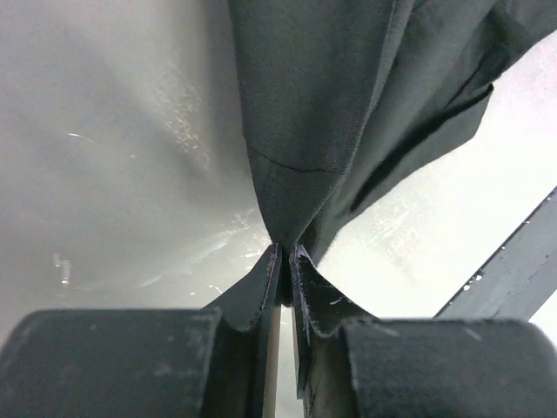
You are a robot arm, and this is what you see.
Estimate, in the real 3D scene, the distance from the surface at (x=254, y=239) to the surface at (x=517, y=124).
~25.2 cm
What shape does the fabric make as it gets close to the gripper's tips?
It narrows to a point, a bit like an upside-down triangle.
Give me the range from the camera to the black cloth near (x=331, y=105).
~16.0 cm
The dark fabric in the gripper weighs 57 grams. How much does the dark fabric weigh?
The dark fabric weighs 57 grams.
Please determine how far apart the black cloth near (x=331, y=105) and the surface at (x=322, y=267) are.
~12.9 cm
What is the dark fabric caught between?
It is held between the two tips of the black gripper.
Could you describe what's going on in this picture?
A dark gripper at the bottom of the view is pinching a piece of black or dark grey fabric. The fabric spreads out from the gripper's tips toward the top of the view. Behind it is a pale, slightly shiny surface with some marks, and a dark strip crosses the lower right.
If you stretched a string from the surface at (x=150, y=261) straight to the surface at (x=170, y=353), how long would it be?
~18.0 cm
